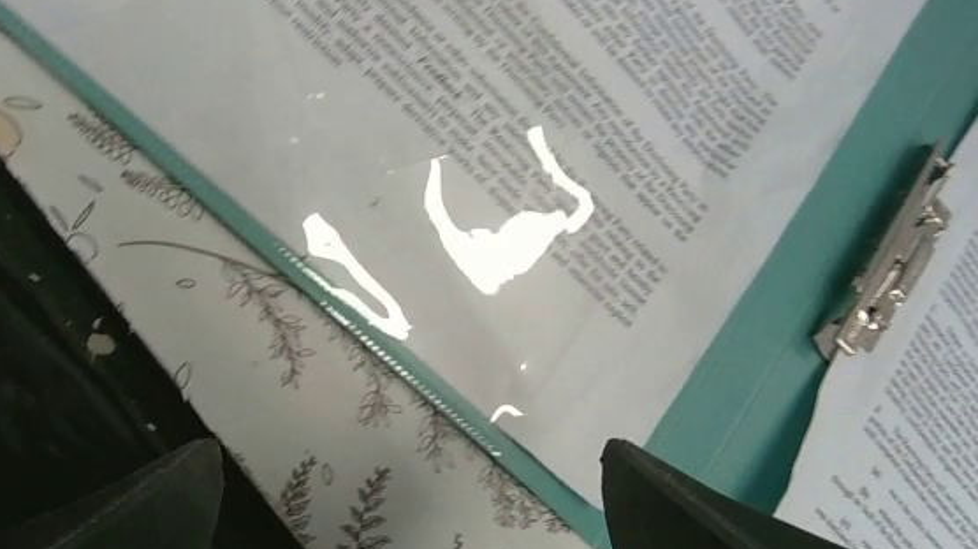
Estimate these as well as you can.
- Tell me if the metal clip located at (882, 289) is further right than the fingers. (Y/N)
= Y.
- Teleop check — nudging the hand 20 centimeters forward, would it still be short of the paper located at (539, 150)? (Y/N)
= N.
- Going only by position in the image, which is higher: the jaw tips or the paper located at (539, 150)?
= The paper located at (539, 150).
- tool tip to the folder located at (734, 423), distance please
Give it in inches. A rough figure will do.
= 5
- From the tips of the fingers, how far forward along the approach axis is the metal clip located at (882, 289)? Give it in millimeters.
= 101
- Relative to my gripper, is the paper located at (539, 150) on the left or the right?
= right
